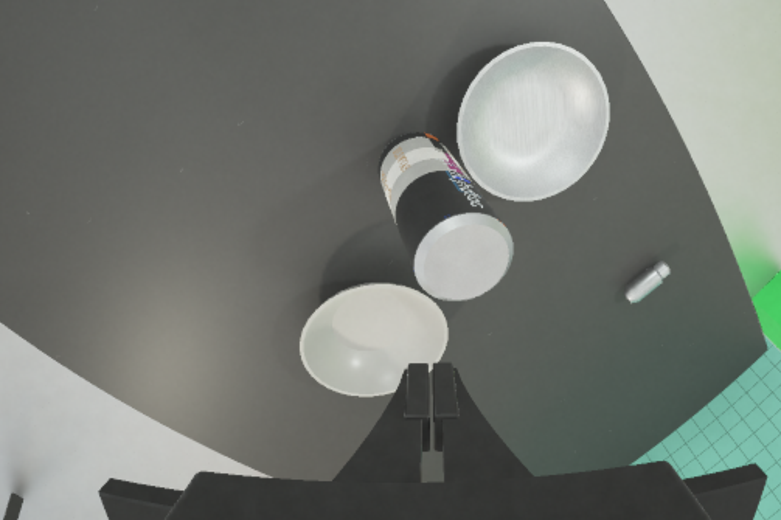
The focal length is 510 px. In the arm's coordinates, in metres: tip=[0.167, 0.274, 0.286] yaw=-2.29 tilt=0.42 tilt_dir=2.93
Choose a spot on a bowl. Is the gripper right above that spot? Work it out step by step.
Bowl: at (533, 121)
Spot straight below the gripper: (350, 126)
Offset right in the picture ~ 0.135 m
Offset up in the picture ~ -0.008 m
Picture right, in the arm's axes = (cos(yaw), sin(yaw)) = (cos(-2.29), sin(-2.29)) = (-0.659, -0.752)
Picture up, in the arm's axes = (-sin(yaw), cos(yaw)) = (0.752, -0.659)
Move = offset right * picture right + offset up * picture up = 0.135 * (-0.659, -0.752) + (-0.008) * (0.752, -0.659) = (-0.095, -0.096) m
Target = tip + move = (0.167, 0.274) + (-0.095, -0.096) = (0.072, 0.178) m
Distance to move = sqrt((-0.095)**2 + (-0.096)**2) = 0.135 m
Lined up (within 0.02 m)? 0.135 >= 0.02, so no
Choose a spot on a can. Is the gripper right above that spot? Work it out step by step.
Can: at (443, 219)
Spot straight below the gripper: (350, 126)
Offset right in the picture ~ 0.033 m
Offset up in the picture ~ -0.010 m
Picture right, in the arm's axes = (cos(yaw), sin(yaw)) = (cos(-2.29), sin(-2.29)) = (-0.659, -0.752)
Picture up, in the arm's axes = (-sin(yaw), cos(yaw)) = (0.752, -0.659)
Move = offset right * picture right + offset up * picture up = 0.033 * (-0.659, -0.752) + (-0.010) * (0.752, -0.659) = (-0.029, -0.018) m
Target = tip + move = (0.167, 0.274) + (-0.029, -0.018) = (0.138, 0.256) m
Distance to move = sqrt((-0.029)**2 + (-0.018)**2) = 0.034 m
Lined up (within 0.02 m)? 0.034 >= 0.02, so no
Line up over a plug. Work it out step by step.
Plug: at (646, 281)
Spot straight below the gripper: (350, 126)
Offset right in the picture ~ 0.266 m
Offset up in the picture ~ -0.172 m
Picture right, in the arm's axes = (cos(yaw), sin(yaw)) = (cos(-2.29), sin(-2.29)) = (-0.659, -0.752)
Picture up, in the arm's axes = (-sin(yaw), cos(yaw)) = (0.752, -0.659)
Move = offset right * picture right + offset up * picture up = 0.266 * (-0.659, -0.752) + (-0.172) * (0.752, -0.659) = (-0.305, -0.087) m
Target = tip + move = (0.167, 0.274) + (-0.305, -0.087) = (-0.138, 0.187) m
Distance to move = sqrt((-0.305)**2 + (-0.087)**2) = 0.317 m
Lined up already (within 0.02 m)? 0.317 >= 0.02, so no
